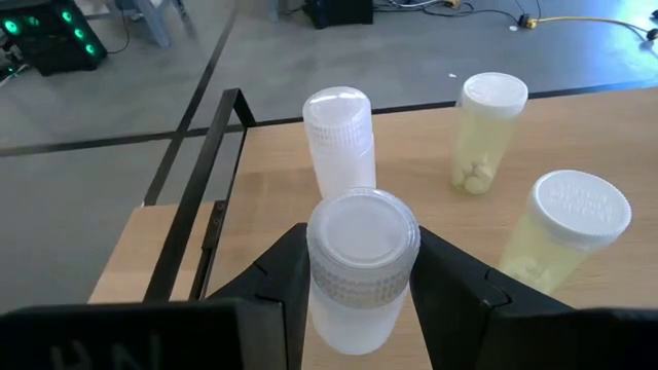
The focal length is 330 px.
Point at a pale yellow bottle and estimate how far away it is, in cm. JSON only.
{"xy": [574, 221], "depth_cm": 10.2}
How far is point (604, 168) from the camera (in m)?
0.186
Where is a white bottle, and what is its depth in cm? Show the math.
Position in the image: (336, 108)
Edges: (310, 146), (372, 133)
Size in the image = √((372 − 310)² + (146 − 133)²) = 63 px
True size ≈ 3.1 cm
Depth = focal length × true size / size in the image = 330 × 3.1 / 63 = 16.2 cm
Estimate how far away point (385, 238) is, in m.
0.093
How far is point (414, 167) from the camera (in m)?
0.204
